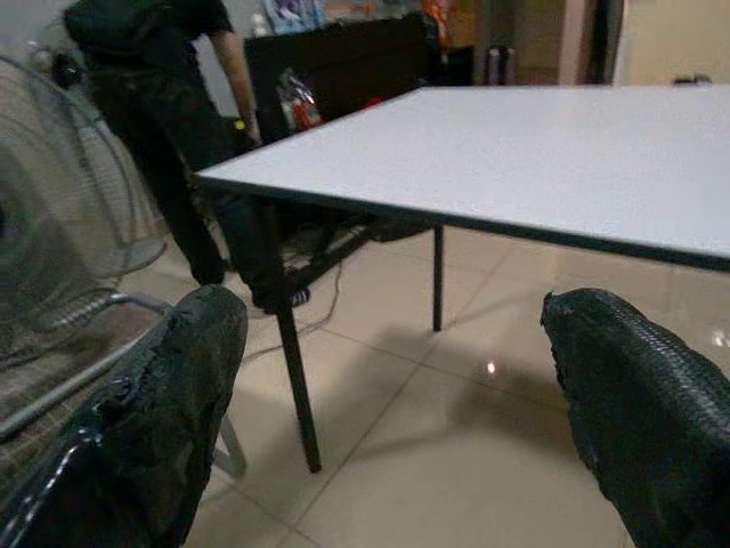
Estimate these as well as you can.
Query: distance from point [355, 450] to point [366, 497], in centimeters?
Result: 10.8 centimeters
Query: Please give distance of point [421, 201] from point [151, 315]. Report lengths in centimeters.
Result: 58.1 centimeters
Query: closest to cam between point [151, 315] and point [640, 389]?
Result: Point [640, 389]
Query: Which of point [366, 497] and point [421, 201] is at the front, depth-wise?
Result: Point [421, 201]
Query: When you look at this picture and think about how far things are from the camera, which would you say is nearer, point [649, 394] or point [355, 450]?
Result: Point [649, 394]
